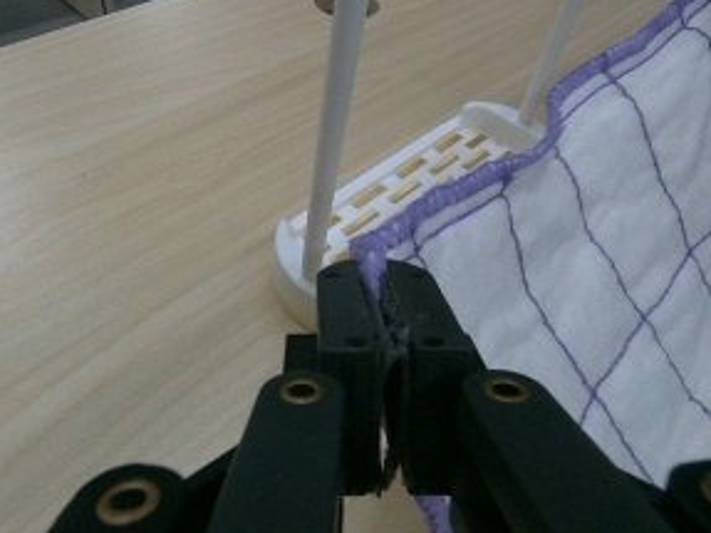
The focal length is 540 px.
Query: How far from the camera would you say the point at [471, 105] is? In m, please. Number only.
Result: 0.293
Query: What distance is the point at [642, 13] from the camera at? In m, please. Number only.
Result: 0.444
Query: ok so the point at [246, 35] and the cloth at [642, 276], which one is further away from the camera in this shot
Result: point at [246, 35]
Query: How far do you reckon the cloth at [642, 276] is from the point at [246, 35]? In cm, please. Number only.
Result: 28.4
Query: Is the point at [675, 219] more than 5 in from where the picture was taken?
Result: yes
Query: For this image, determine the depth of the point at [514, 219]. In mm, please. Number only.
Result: 175
